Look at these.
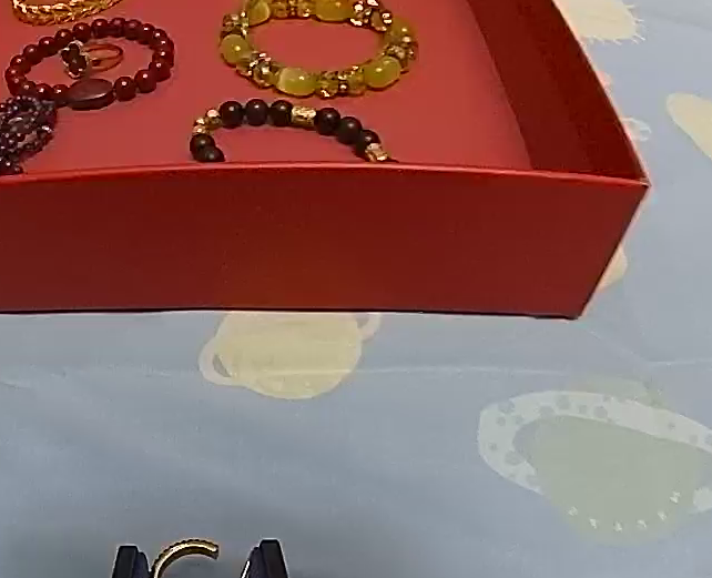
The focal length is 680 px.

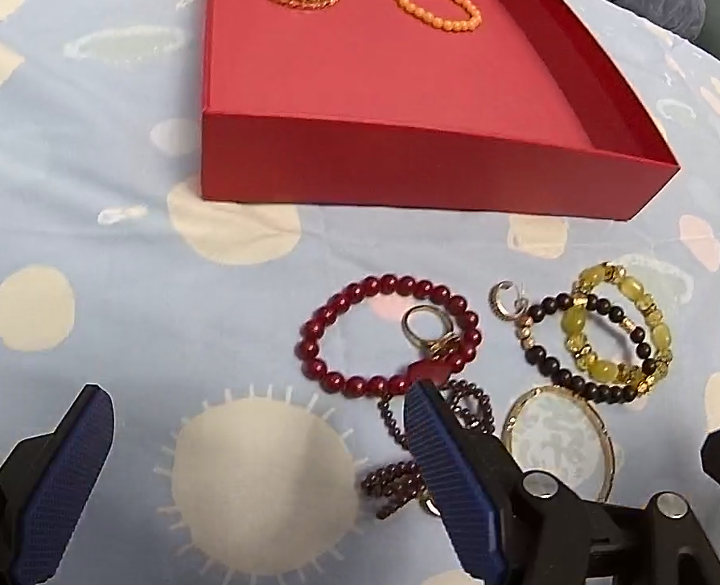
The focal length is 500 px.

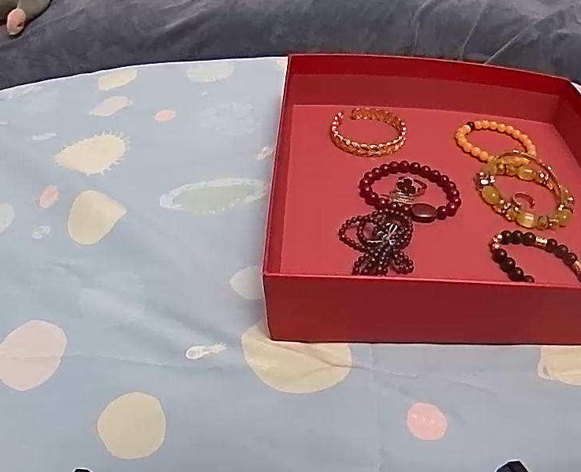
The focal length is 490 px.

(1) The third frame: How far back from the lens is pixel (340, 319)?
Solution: 22.1 cm
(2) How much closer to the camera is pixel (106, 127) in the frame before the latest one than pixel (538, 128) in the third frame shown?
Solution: 18.8 cm
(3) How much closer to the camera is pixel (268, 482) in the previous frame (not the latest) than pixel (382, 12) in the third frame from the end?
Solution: 10.5 cm
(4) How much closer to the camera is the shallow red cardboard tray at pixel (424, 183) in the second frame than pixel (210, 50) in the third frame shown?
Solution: 64.8 cm
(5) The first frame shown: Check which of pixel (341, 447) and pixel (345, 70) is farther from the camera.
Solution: pixel (345, 70)
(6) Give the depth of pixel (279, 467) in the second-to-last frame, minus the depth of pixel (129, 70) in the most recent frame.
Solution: -33.6 cm
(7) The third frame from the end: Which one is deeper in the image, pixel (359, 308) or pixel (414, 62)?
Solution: pixel (414, 62)
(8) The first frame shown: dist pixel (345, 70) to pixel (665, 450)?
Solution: 15.6 cm
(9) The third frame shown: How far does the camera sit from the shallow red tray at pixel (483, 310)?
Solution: 21.0 cm
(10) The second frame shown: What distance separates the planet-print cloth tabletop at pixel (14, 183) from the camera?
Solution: 16.9 cm
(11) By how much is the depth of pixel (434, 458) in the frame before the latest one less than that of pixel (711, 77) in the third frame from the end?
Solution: 16.8 cm
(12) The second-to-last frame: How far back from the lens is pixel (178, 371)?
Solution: 15.9 cm
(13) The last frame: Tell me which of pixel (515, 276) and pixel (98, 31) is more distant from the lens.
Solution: pixel (98, 31)
